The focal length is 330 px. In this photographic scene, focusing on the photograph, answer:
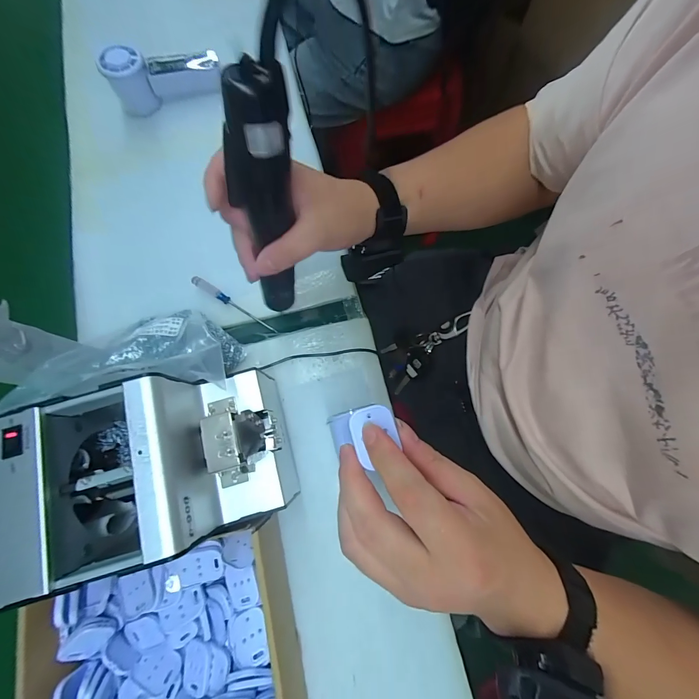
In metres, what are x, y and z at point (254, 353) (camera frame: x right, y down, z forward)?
(-0.111, 0.005, 0.383)

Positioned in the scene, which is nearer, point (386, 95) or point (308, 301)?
point (308, 301)

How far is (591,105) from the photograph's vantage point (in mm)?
246

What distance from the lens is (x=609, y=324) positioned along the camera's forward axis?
232mm

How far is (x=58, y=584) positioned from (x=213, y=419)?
13.3 cm

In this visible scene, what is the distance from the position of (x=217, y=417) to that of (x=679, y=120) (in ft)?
1.159

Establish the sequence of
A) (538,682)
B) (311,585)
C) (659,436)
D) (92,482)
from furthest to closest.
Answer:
(311,585) → (92,482) → (659,436) → (538,682)

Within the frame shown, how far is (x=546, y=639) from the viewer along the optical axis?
0.625ft

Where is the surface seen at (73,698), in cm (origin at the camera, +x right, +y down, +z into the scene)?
(-22.7, 28.7, 27.0)

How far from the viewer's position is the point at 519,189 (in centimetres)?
33.7

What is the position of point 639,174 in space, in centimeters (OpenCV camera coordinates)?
(17.5, -10.6, 19.8)

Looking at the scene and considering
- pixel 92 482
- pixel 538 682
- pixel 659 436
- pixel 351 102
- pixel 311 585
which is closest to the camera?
pixel 538 682

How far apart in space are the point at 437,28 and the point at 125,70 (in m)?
0.551

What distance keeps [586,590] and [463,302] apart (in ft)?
1.001

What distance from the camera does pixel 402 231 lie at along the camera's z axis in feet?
1.086

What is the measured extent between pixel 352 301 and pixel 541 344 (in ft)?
0.681

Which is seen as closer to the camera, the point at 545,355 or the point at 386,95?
the point at 545,355

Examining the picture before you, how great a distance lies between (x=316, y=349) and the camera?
0.381 meters

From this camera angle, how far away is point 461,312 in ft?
1.412

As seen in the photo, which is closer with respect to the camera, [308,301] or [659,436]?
[659,436]

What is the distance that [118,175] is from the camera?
472mm

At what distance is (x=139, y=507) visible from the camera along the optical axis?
0.702ft

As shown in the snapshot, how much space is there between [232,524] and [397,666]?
235 millimetres
